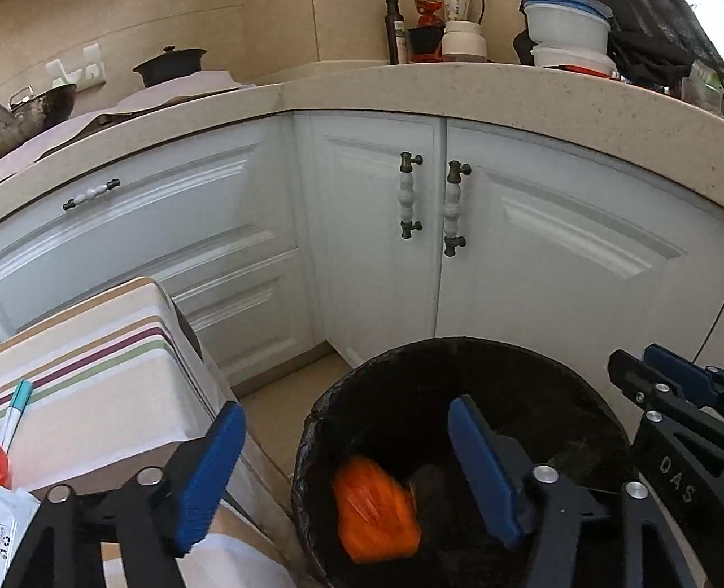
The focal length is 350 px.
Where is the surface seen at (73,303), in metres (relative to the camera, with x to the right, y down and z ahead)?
(-0.574, 0.007, 0.515)

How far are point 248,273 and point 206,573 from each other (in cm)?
69.8

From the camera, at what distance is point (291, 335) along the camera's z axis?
908 millimetres

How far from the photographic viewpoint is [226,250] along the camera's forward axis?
695mm

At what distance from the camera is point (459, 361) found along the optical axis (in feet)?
1.050

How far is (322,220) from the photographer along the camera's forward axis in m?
0.710

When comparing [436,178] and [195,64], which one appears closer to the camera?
[436,178]

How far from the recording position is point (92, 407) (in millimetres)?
179

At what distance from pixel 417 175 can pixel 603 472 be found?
0.400 metres

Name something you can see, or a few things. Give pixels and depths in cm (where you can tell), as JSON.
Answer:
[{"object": "beige counter", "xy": [511, 91], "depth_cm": 25.0}, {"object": "striped table", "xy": [116, 368], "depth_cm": 21.2}, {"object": "blurred orange wrapper", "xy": [376, 512]}, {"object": "teal pen", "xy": [16, 410]}, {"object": "black-lined trash bin", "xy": [591, 390], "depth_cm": 25.6}]

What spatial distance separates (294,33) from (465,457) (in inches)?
37.26

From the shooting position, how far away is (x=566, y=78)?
0.656ft

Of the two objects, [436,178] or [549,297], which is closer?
[549,297]

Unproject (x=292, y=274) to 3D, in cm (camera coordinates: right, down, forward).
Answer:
(-16.7, -4.8, 82.2)

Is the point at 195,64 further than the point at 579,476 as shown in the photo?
Yes

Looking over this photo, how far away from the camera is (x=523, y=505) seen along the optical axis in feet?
0.215

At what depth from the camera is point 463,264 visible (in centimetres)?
43.5

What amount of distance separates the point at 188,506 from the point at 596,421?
31.7 cm
